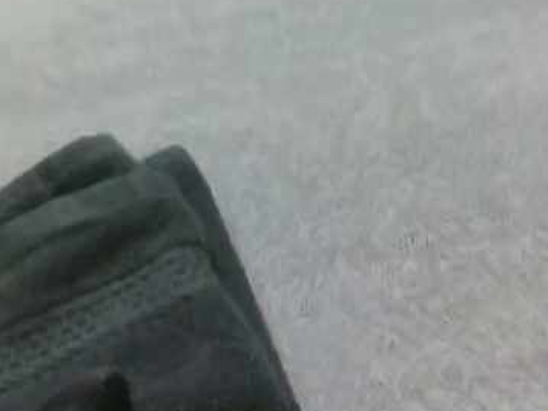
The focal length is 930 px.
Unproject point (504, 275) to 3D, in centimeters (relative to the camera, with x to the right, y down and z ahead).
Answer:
(9.4, 2.9, 37.7)

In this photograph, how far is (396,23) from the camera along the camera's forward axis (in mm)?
496

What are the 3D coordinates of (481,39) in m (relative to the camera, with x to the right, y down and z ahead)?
(0.107, -0.086, 0.477)

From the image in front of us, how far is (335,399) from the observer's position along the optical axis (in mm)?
354

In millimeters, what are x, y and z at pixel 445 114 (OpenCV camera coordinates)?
(83, -44, 444)

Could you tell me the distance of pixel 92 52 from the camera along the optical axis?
52.2cm

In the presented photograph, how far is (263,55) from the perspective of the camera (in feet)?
1.627

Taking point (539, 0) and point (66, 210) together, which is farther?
point (539, 0)

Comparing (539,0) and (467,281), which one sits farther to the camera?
(539,0)

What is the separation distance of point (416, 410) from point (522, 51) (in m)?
0.209

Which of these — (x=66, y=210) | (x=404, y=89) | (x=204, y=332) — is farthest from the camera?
(x=404, y=89)

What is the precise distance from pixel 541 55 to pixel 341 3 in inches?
4.61

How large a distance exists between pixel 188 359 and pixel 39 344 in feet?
0.190

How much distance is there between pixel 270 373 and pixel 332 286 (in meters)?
0.066

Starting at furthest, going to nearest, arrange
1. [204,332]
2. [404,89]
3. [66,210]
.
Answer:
1. [404,89]
2. [66,210]
3. [204,332]

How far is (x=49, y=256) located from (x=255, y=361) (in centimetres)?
9.5

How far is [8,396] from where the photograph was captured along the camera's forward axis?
339 mm

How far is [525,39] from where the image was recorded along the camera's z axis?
1.544ft

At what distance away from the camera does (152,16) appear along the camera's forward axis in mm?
535

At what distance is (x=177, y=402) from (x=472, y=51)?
24.7 centimetres

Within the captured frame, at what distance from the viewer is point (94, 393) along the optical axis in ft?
0.310

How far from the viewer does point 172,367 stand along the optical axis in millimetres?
334

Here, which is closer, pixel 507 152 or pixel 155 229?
pixel 155 229
